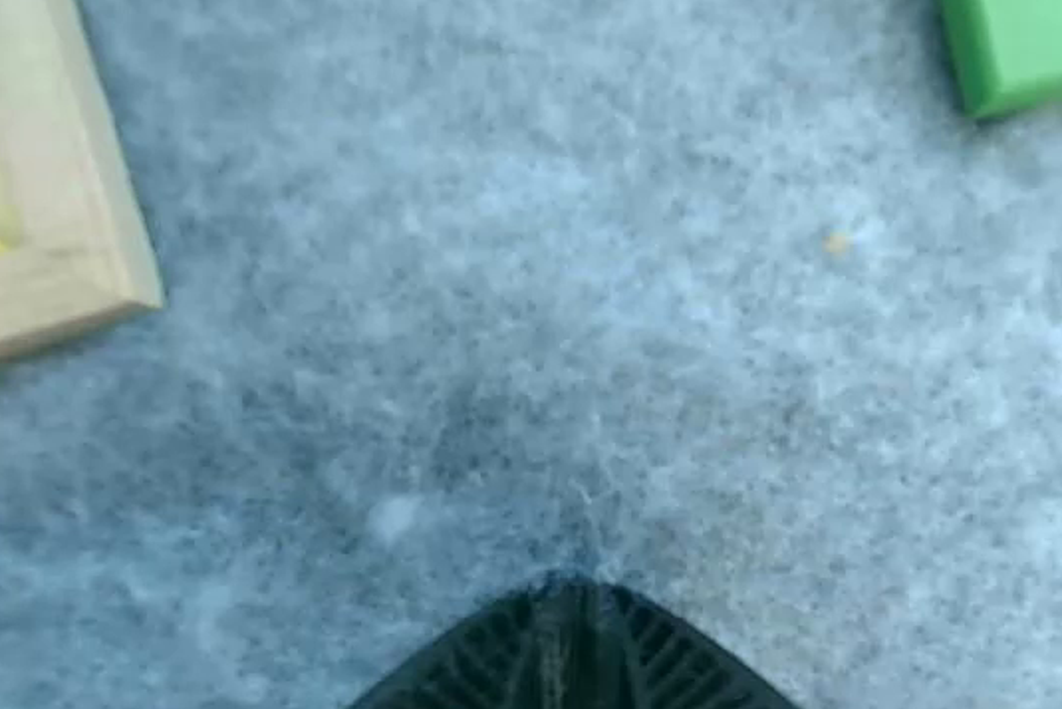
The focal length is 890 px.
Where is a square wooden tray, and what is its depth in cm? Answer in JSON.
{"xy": [74, 269], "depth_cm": 11.1}
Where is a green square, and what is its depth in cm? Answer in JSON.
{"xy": [1045, 24], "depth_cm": 12.3}
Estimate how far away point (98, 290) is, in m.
0.112
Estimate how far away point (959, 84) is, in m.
0.129
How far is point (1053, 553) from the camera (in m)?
0.131
